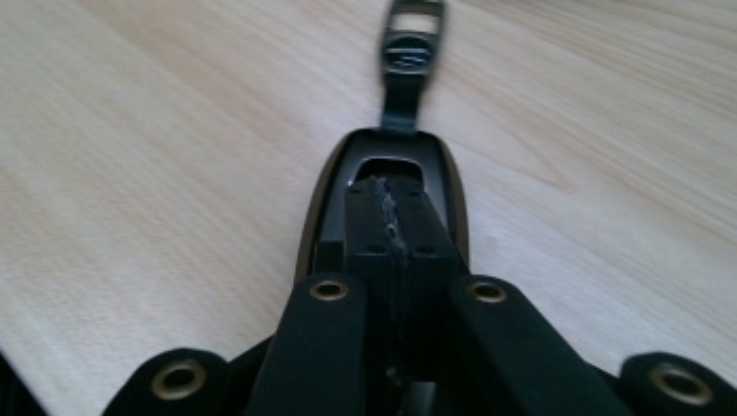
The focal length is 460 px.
The distance between the lens and the black key fob @ (370, 148) is 12 centimetres.
The camera is separated from point (543, 281) by 12 centimetres.
Straight-line distance, the black key fob @ (370, 148) to the wooden table @ (108, 108): 10 centimetres.
Comparing how far point (324, 286) and the wooden table @ (108, 108) are from the camera, the nearer is point (324, 286).
For point (655, 176) versus point (360, 43), closer to the camera is point (655, 176).
Measured from the camera, point (294, 231) is 13 centimetres away.
Between point (197, 77) and point (32, 252), the nearer to the camera turns out to be point (32, 252).
